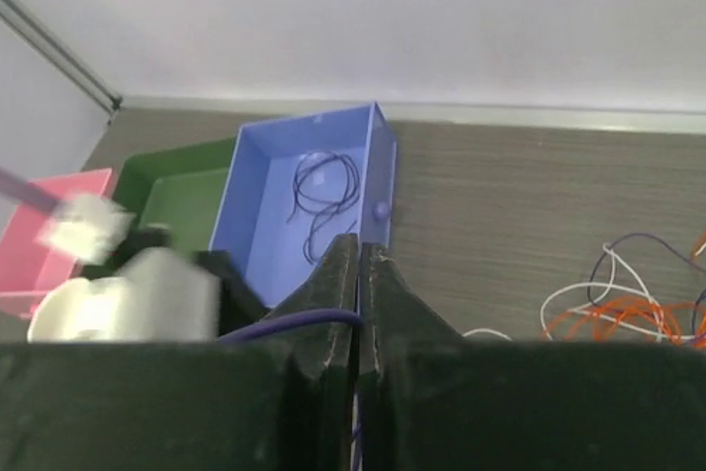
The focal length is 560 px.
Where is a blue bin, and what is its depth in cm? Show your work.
Pixel: (261, 229)
Opposite edges: (217, 222), (393, 194)
Size in pixels = √((393 - 217)² + (222 - 194)²) = 178 px
Physical size ≈ 18.7 cm
Depth = focal length · physical size / size in pixels = 560 · 18.7 / 178 = 58.8 cm
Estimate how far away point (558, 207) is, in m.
0.52
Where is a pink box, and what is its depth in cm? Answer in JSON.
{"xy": [24, 272], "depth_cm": 71.8}
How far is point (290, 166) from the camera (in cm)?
67.1
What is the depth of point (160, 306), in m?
0.17
